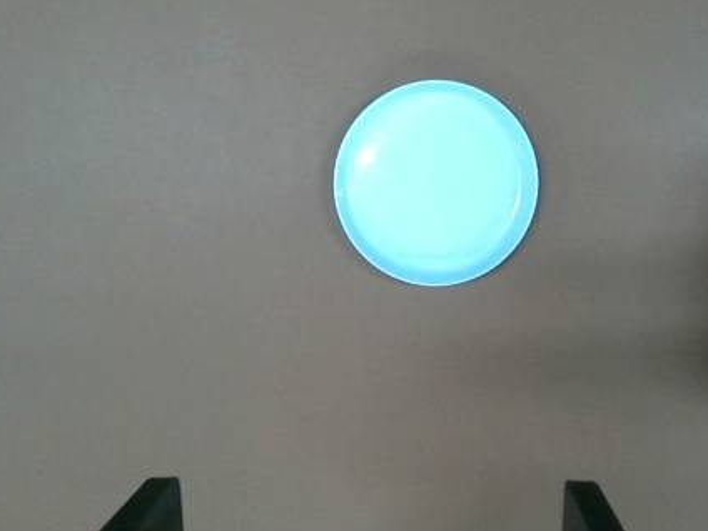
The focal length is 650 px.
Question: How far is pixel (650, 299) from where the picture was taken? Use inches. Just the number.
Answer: 23.5

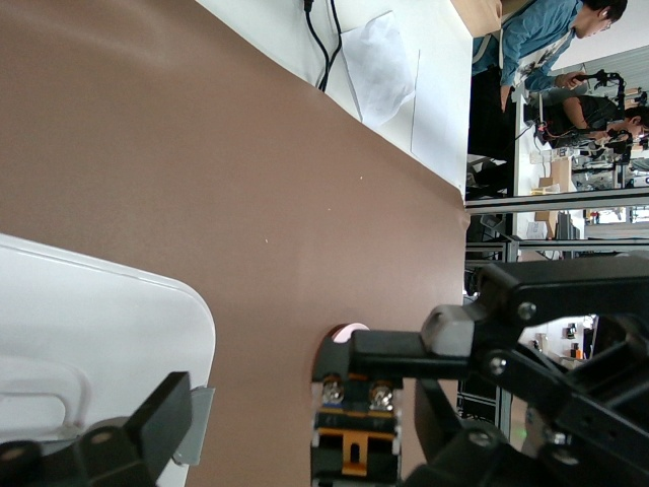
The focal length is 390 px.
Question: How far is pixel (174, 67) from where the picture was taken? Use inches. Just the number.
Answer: 19.3

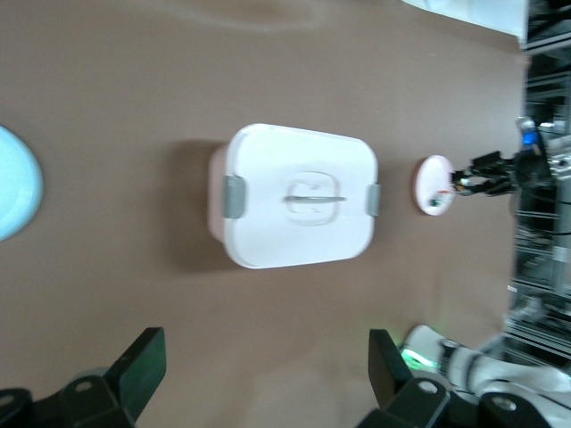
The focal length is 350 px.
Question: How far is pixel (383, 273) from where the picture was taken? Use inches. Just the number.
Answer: 39.3

